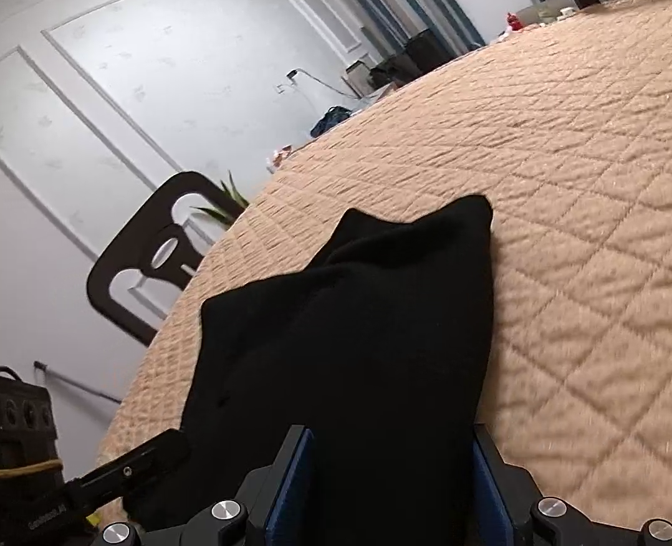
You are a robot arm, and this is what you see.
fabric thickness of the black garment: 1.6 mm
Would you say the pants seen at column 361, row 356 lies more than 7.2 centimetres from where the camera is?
yep
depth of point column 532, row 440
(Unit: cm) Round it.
10 centimetres
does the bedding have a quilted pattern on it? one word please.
yes
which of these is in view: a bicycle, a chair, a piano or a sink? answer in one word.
chair
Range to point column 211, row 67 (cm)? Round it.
212 centimetres
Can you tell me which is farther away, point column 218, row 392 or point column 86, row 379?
point column 86, row 379
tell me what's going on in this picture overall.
a gripper is reaching over a tan quilted surface where a dark piece of clothing is lying. behind it there's a dark seat back, some green leaves and a pale wall with panel moulding. the whole view is tilted, and a few bits of clutter sit in the far background.
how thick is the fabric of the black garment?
the black garment's fabric is 1.6 mm thick.
